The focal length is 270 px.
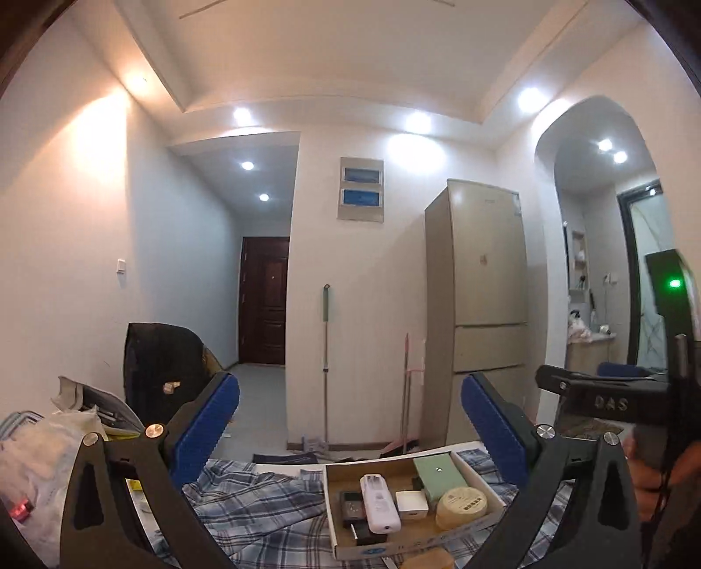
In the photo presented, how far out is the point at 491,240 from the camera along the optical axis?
1339 millimetres

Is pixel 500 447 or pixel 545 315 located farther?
pixel 545 315

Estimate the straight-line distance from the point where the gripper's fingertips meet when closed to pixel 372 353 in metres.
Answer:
1.653

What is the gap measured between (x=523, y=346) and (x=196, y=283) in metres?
3.141

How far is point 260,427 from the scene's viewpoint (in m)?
1.971

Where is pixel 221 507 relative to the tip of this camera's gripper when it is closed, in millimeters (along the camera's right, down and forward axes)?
(-181, 264, 129)

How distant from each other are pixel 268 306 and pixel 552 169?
13.709 feet

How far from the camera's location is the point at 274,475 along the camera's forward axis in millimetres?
376

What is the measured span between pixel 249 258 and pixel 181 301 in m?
2.038

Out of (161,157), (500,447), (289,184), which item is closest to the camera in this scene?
(500,447)

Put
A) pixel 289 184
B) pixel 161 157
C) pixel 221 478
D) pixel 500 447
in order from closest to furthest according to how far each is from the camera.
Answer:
pixel 500 447
pixel 221 478
pixel 161 157
pixel 289 184

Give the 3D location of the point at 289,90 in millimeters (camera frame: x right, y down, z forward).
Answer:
(-432, -1451, 1460)

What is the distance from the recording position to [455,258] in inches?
52.26

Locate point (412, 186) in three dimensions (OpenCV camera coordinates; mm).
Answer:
(455, -810, 1845)

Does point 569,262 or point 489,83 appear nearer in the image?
point 489,83

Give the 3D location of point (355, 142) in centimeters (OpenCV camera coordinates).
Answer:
(4.2, -117.7, 183.3)

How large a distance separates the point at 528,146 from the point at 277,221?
151.62 inches

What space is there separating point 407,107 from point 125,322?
8.519 feet

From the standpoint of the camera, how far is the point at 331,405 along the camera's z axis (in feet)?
5.557

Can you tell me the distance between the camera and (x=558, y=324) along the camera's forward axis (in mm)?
1433

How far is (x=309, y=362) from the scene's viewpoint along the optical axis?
1.709 metres

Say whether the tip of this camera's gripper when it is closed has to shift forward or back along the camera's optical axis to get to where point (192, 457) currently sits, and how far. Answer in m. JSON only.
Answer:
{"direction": "back", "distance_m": 0.066}

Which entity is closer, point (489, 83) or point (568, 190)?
point (489, 83)

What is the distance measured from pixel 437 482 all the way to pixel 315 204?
1.766 m

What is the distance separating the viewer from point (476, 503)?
0.252 m

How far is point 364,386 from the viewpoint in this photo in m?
1.718

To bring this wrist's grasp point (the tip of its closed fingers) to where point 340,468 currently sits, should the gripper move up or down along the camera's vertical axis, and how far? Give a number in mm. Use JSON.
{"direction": "down", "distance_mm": 251}
